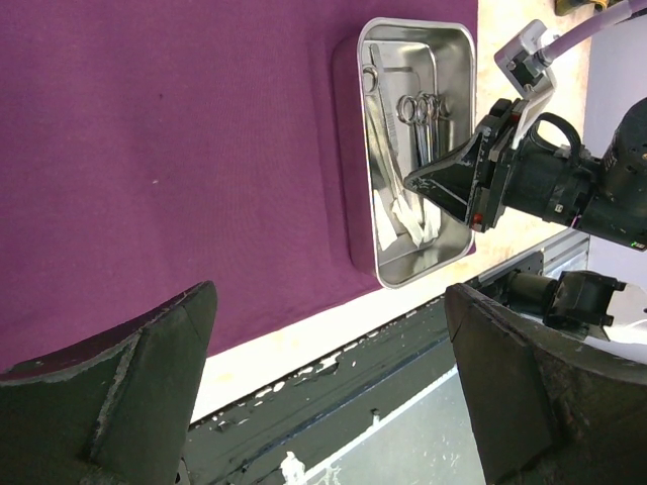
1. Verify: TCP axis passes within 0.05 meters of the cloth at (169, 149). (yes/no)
No
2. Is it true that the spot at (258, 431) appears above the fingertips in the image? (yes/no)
No
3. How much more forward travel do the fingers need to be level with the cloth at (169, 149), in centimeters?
Roughly 14.7 centimeters
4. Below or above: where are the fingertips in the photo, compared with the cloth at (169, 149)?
Below
